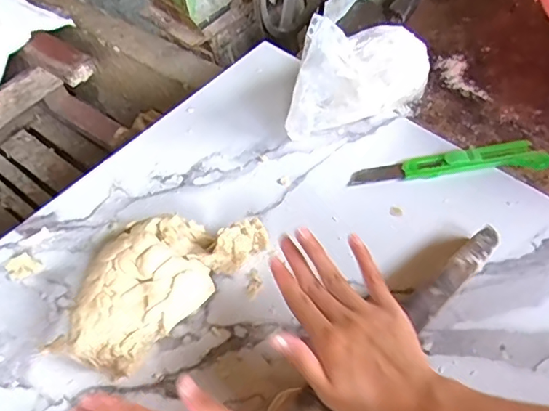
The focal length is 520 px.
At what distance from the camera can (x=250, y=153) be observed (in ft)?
1.803

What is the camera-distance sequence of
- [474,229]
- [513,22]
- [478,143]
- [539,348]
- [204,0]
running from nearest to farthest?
[539,348] < [474,229] < [478,143] < [513,22] < [204,0]

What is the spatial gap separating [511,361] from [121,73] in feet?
3.083

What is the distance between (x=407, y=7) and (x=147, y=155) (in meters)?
0.366

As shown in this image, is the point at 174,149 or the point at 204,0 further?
the point at 204,0

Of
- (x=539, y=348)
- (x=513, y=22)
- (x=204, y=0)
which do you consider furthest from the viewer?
(x=204, y=0)

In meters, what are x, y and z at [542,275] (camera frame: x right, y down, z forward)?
(0.231, 0.061, 0.434)

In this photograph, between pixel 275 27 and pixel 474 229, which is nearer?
pixel 474 229

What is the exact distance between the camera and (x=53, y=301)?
0.481 meters

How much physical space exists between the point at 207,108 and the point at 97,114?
0.554m

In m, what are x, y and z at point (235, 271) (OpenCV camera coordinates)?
(-0.035, 0.060, 0.471)

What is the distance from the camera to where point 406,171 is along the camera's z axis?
0.504 metres

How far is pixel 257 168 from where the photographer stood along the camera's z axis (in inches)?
21.16

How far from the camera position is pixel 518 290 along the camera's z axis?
0.429 metres

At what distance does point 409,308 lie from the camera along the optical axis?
39.6 centimetres

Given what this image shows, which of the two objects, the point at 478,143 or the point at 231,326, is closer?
the point at 231,326

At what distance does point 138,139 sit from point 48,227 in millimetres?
131

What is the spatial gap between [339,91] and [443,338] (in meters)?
0.259

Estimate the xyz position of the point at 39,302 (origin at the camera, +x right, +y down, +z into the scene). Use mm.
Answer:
(-209, 87, 482)

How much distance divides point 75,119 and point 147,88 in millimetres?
155

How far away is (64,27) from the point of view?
1.034 metres

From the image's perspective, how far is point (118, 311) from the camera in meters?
0.420

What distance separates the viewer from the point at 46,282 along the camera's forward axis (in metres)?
0.493
